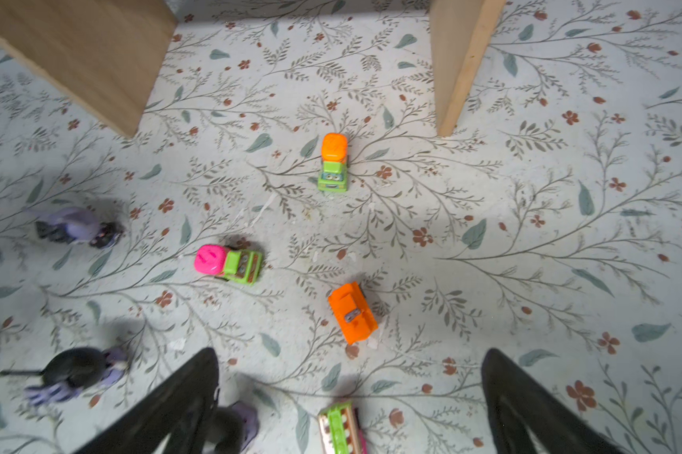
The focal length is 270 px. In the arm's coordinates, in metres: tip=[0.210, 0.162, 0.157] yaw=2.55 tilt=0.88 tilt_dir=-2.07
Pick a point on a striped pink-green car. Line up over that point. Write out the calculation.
Striped pink-green car: at (339, 427)
Going straight down, the gripper lands at: (367, 344)
Error right in the picture ≈ -0.020 m
Error up in the picture ≈ -0.048 m
Picture right, in the arm's axes = (cos(yaw), sin(yaw)) = (cos(2.55), sin(2.55)) = (-0.830, 0.558)
Picture up, in the arm's axes = (-sin(yaw), cos(yaw)) = (-0.558, -0.830)
Move = error right × picture right + error up × picture up = -0.020 × (-0.830, 0.558) + (-0.048) × (-0.558, -0.830) = (0.043, 0.029) m
Target = tip + move = (0.210, 0.162) + (0.043, 0.029) = (0.253, 0.191) m
Length of the move = √(0.043² + 0.029²) = 0.052 m
Lined up to begin with (within 0.02 m)? 0.052 ≥ 0.02, so no
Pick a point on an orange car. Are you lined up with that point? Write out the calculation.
Orange car: at (352, 312)
Going straight down, the gripper lands at: (367, 344)
Error right in the picture ≈ -0.009 m
Error up in the picture ≈ 0.023 m
Picture right, in the arm's axes = (cos(yaw), sin(yaw)) = (cos(2.55), sin(2.55)) = (-0.830, 0.558)
Picture up, in the arm's axes = (-sin(yaw), cos(yaw)) = (-0.558, -0.830)
Move = error right × picture right + error up × picture up = -0.009 × (-0.830, 0.558) + 0.023 × (-0.558, -0.830) = (-0.005, -0.024) m
Target = tip + move = (0.210, 0.162) + (-0.005, -0.024) = (0.205, 0.138) m
Length of the move = √((-0.005)² + (-0.024)²) = 0.025 m
Lined up (within 0.02 m)? 0.025 ≥ 0.02, so no
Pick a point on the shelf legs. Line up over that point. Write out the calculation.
Shelf legs: at (460, 54)
Going straight down, the gripper lands at: (367, 344)
Error right in the picture ≈ 0.088 m
Error up in the picture ≈ 0.203 m
Picture right, in the arm's axes = (cos(yaw), sin(yaw)) = (cos(2.55), sin(2.55)) = (-0.830, 0.558)
Picture up, in the arm's axes = (-sin(yaw), cos(yaw)) = (-0.558, -0.830)
Move = error right × picture right + error up × picture up = 0.088 × (-0.830, 0.558) + 0.203 × (-0.558, -0.830) = (-0.186, -0.119) m
Target = tip + move = (0.210, 0.162) + (-0.186, -0.119) = (0.024, 0.043) m
Length of the move = √((-0.186)² + (-0.119)²) = 0.221 m
Lined up to begin with (within 0.02 m)? 0.221 ≥ 0.02, so no
